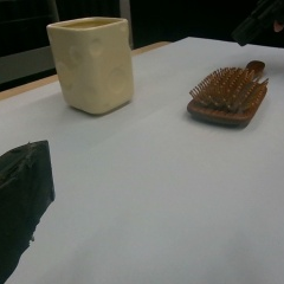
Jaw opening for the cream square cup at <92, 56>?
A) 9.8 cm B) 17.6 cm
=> A
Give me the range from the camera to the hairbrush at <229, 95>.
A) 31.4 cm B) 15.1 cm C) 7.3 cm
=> A
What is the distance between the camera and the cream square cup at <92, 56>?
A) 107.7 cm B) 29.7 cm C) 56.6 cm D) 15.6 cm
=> B
